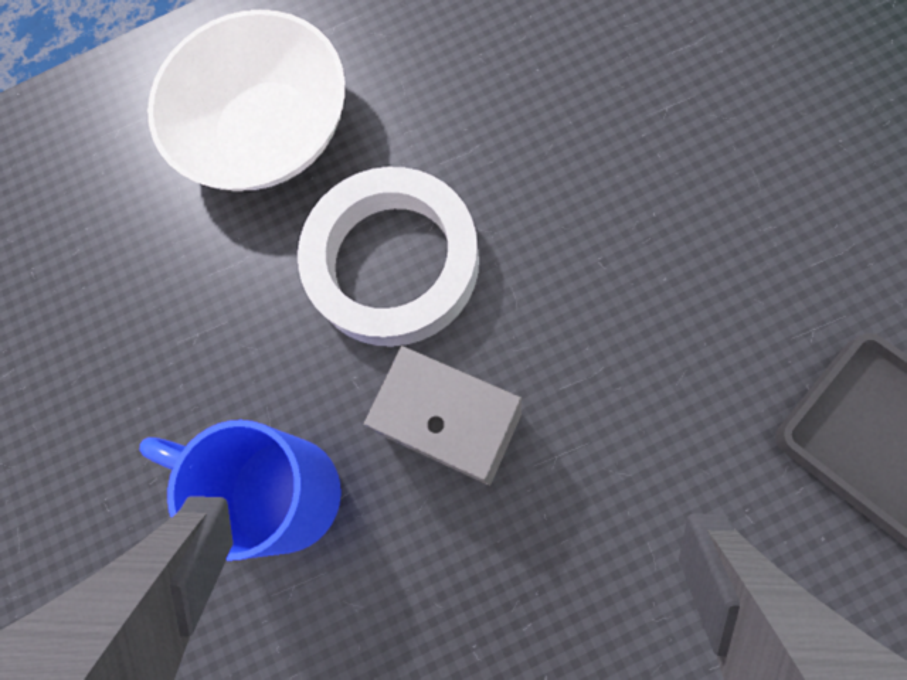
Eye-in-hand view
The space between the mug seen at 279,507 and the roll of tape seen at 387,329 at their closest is 0.07m.
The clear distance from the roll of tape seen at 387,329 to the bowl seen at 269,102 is 0.02m.
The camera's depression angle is 74°.
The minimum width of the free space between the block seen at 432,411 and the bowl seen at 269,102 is 0.14m.
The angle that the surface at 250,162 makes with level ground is 2°.
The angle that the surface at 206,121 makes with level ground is 37°.
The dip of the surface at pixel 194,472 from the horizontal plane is 90°.
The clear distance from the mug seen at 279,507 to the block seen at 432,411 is 0.03m.
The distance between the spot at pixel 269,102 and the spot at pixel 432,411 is 0.26m.
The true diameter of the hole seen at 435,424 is 0.01m.
